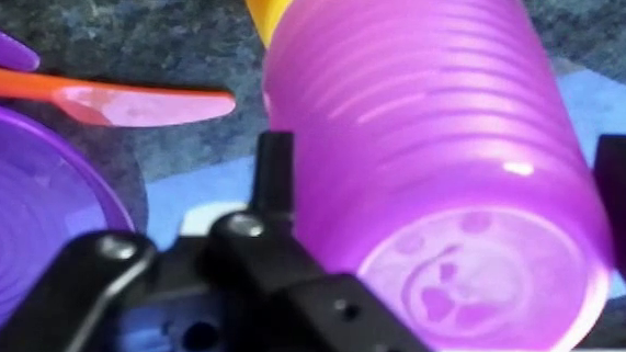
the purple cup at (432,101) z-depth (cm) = 15.7
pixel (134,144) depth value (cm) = 37.7
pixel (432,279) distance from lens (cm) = 15.1
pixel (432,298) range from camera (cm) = 15.4
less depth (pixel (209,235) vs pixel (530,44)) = pixel (209,235)
